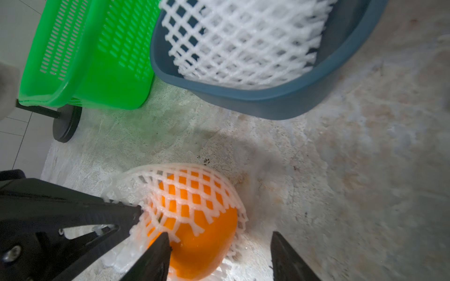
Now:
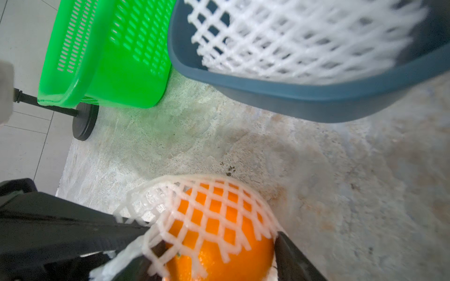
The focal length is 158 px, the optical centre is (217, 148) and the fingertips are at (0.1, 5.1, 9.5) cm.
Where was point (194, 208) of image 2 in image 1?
[180, 189]
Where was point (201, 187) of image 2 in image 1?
[181, 172]
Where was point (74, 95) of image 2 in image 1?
[63, 96]
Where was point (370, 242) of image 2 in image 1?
[305, 208]
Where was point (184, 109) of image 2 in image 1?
[166, 111]
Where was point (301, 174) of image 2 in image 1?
[259, 161]
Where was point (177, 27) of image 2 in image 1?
[158, 42]
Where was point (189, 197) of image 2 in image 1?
[173, 181]
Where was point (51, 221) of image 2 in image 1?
[46, 199]
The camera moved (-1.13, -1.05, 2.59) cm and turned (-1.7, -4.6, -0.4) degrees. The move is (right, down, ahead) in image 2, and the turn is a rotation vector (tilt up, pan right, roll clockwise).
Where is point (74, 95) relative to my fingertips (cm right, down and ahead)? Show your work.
In image 1: (63, 96)
Lens distortion: small
Without the rotation = (63, 96) rotated by (1.7, 4.6, 0.4) degrees = (85, 94)
Shift in x = 85 - 74 = 11 px
Pixels from centre = 85 - 217 = -132 px
Depth = (focal length * move right - pixels from centre * move ahead) / shift = (158 * (-1.13) - (-132) * 2.59) / 11 = (-178.54 - (-341.88)) / 11 = 163.34 / 11 = 14.8 cm
Right of the camera ≈ -13.4 cm
Down from the camera ≈ -4.7 cm
From the fingertips = (right, down, depth) - fingertips = (-13.4, -4.7, 14.8) - (0.1, 5.1, 9.5) = (-13.5, -9.8, 5.3) cm
Would closing now pinch that exact spot? no
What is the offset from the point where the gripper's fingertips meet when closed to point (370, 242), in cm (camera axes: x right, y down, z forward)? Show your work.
In image 1: (305, 208)
Lens distortion: small
Without the rotation = (305, 208) rotated by (1.7, 4.6, 0.4) degrees = (321, 206)
Shift in x = 321 - 370 = -49 px
Pixels from centre = 321 - 217 = 104 px
Depth = (focal length * move right - pixels from centre * move ahead) / shift = (158 * (-1.13) - 104 * 2.59) / (-49) = (-178.54 - 269.36) / (-49) = -447.9 / (-49) = 9.1 cm
Right of the camera ≈ 8.9 cm
Down from the camera ≈ 5.1 cm
From the fingertips = (right, down, depth) - fingertips = (8.9, 5.1, 9.1) - (0.1, 5.1, 9.5) = (8.8, 0.0, -0.4) cm
Would closing now pinch that exact spot? no
